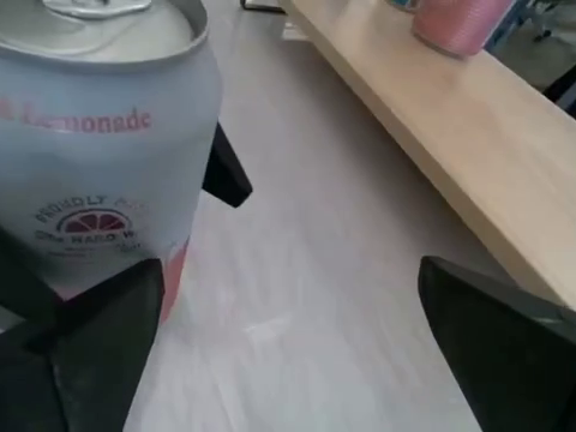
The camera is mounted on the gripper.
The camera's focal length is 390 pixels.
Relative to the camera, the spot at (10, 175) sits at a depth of 3 in.
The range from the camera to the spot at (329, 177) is 10 in.
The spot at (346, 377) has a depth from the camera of 7 in.
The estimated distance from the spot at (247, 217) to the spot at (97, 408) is 6 in.
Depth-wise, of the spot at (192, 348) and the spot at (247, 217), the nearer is the spot at (192, 348).
